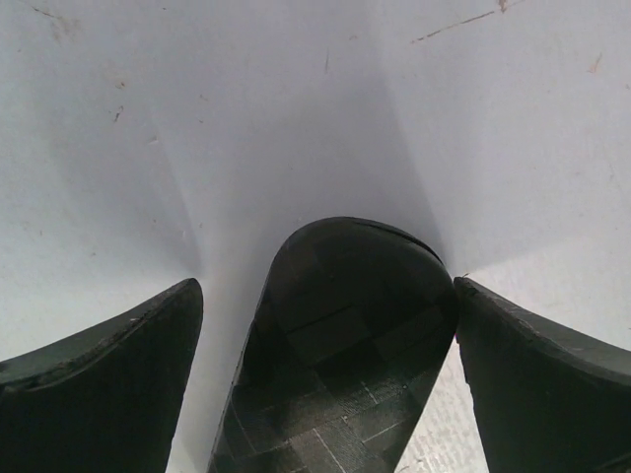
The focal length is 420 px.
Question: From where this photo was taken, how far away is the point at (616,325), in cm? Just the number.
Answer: 15.8

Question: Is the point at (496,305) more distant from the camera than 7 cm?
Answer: yes

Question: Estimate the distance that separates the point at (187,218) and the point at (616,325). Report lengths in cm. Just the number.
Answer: 16.7

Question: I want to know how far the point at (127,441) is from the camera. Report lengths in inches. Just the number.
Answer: 3.8

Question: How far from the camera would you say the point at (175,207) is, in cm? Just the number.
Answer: 15.2

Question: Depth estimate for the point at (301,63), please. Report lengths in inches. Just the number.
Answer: 5.3

